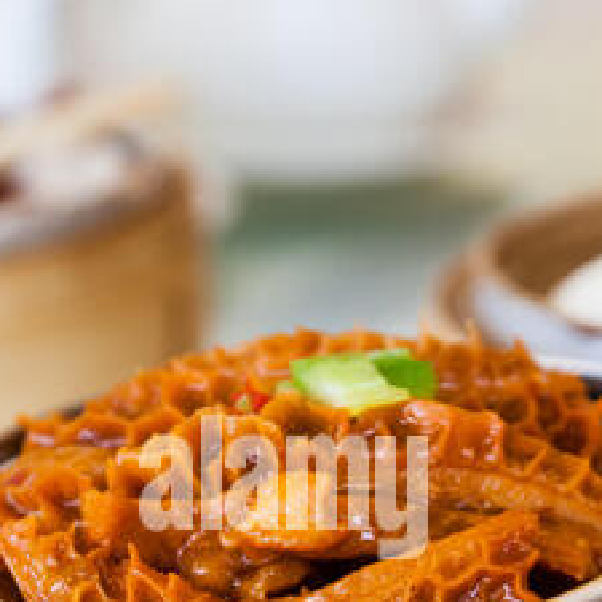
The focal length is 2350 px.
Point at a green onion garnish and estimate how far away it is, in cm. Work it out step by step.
Pixel: (362, 378)
Endpoints: (292, 381), (434, 378)
Apparent size = sqrt((434 - 292)^2 + (381 - 378)^2) = 142 px
Actual size ≈ 2.6 cm
Depth = focal length * actual size / apparent size = 2350 * 2.6 / 142 = 43.0 cm
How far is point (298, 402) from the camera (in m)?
0.43
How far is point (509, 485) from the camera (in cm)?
42.0
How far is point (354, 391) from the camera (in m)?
0.43
